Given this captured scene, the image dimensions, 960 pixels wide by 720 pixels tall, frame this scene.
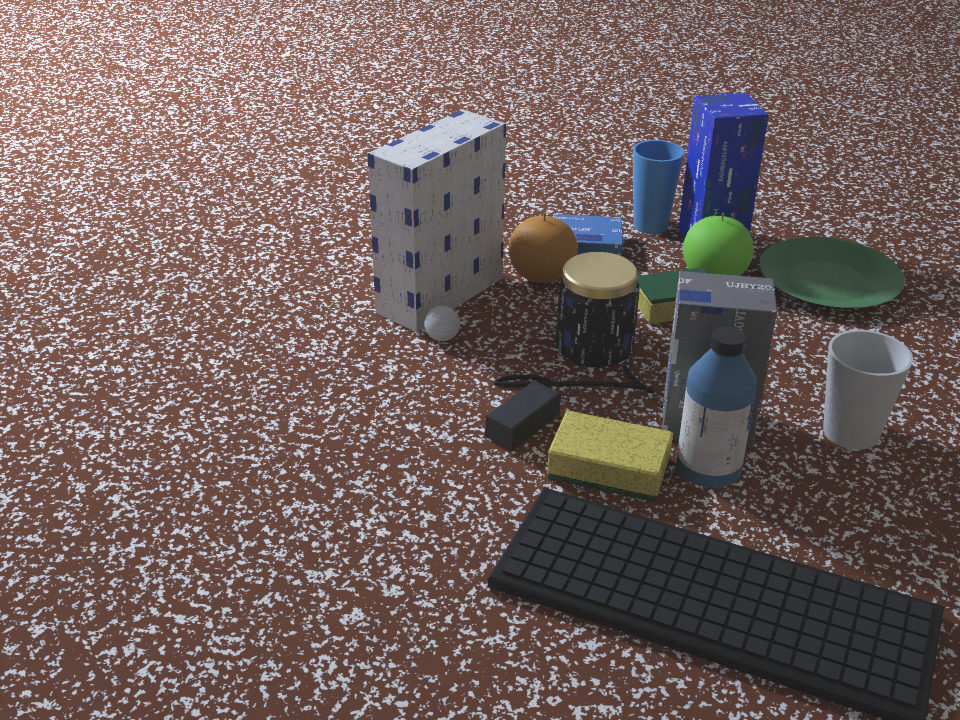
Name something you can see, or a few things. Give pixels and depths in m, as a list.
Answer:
- ball [442,323]: 1.280 m
- cup [860,391]: 1.105 m

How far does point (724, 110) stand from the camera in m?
1.380

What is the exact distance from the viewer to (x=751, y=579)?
98.0 centimetres

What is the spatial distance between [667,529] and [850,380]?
0.780ft

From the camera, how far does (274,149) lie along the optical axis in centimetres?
172.8

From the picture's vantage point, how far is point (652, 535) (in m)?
1.023

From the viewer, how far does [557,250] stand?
53.76 inches

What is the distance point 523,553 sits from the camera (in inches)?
39.51

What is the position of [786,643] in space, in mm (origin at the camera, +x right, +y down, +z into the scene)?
(244, 226, 922)

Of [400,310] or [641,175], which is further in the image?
[641,175]

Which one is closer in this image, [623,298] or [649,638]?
[649,638]

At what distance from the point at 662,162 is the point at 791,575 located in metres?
0.633

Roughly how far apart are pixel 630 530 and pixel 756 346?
0.705 ft

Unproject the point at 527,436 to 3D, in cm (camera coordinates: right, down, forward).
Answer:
(4.7, 7.6, 115.7)

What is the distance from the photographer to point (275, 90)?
75.63 inches

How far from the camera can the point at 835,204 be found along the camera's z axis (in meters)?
1.595

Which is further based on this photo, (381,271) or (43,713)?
(381,271)

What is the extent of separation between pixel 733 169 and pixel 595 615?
666 millimetres
